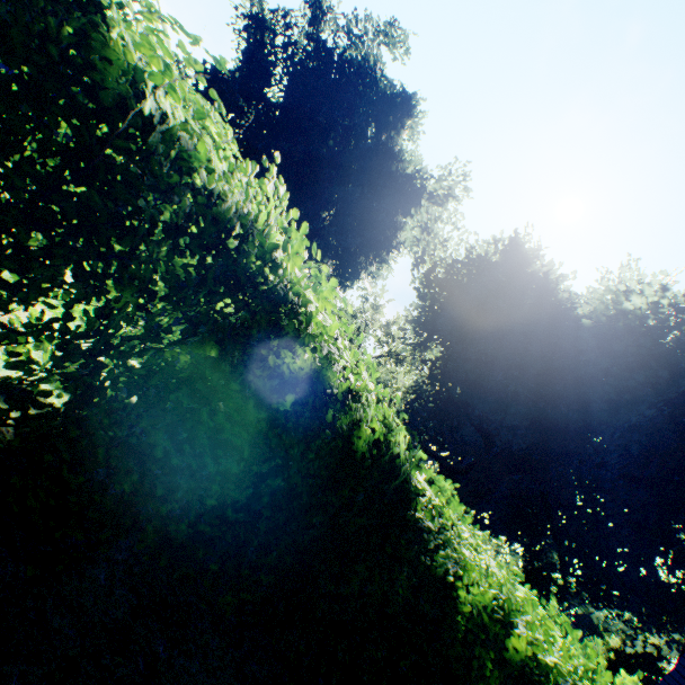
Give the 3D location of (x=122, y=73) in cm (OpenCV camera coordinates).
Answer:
(-82, -101, 133)

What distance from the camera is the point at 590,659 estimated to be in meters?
2.39

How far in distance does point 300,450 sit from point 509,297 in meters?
21.5

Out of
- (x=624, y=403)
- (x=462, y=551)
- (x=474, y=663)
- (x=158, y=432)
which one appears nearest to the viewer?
(x=158, y=432)

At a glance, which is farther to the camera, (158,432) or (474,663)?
(474,663)

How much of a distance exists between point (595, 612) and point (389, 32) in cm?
4815

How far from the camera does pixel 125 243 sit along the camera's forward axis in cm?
161

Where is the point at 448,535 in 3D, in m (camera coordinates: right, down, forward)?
(0.93, 1.68, 3.17)

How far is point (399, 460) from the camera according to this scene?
3.02m

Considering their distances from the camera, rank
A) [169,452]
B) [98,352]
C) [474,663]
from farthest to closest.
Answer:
1. [474,663]
2. [169,452]
3. [98,352]

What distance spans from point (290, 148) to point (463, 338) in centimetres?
2518

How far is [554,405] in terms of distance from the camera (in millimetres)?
18363

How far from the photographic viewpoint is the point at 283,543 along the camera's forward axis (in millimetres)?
2916

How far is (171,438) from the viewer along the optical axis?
223 centimetres

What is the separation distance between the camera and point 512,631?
2586 millimetres

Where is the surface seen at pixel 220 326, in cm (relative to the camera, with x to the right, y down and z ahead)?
(-70, -9, 206)

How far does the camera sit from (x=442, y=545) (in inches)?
126

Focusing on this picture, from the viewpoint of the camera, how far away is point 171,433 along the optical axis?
2223 mm

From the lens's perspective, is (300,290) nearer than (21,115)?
No

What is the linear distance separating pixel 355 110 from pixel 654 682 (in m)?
76.4

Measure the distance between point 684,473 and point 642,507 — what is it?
263 centimetres

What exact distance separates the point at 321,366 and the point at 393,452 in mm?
1208

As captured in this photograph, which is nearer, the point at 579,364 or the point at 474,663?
the point at 474,663
